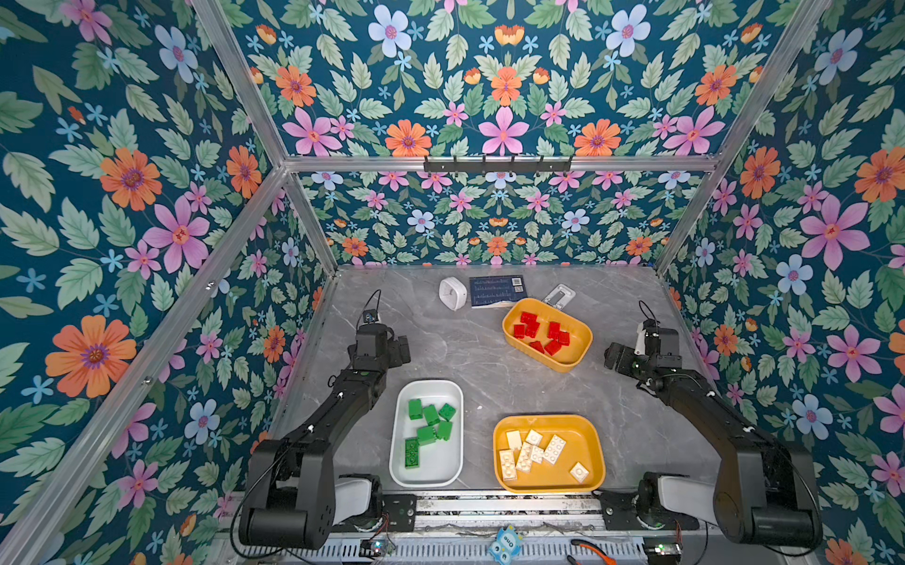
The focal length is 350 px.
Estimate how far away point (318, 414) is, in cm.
52.5
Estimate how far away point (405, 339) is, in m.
0.840
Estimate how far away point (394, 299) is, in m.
1.142
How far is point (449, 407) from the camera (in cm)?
88.4
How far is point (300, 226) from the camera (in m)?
1.073
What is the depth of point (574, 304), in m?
1.118
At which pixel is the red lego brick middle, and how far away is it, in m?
(554, 328), 1.035 m
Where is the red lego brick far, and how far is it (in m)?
(530, 320), 1.052 m
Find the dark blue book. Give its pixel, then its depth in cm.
(485, 292), 113.9 cm
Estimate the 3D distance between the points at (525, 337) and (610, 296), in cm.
34.1
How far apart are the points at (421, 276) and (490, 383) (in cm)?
46.0
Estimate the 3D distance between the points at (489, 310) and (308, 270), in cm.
60.7
